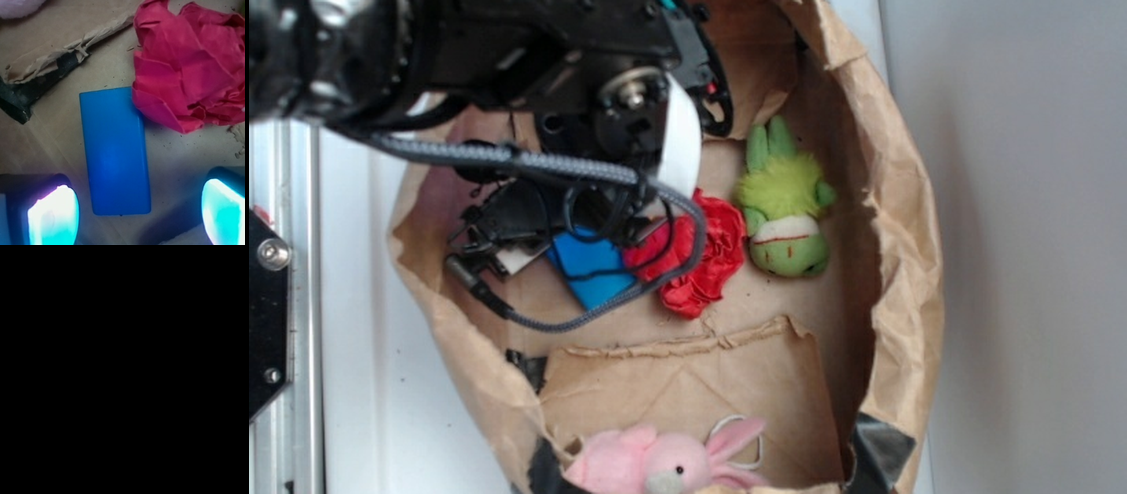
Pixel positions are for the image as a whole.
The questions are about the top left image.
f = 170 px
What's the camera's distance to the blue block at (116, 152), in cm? Roughly 8.3 cm from the viewpoint.
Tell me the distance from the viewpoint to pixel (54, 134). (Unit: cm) The camera is 10.4 cm from pixel (54, 134).
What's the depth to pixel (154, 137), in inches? I'd say 3.7 in.
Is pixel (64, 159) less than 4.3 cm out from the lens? No.
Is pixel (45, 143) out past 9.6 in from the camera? No.
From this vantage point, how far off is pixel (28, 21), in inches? Around 3.9 in.
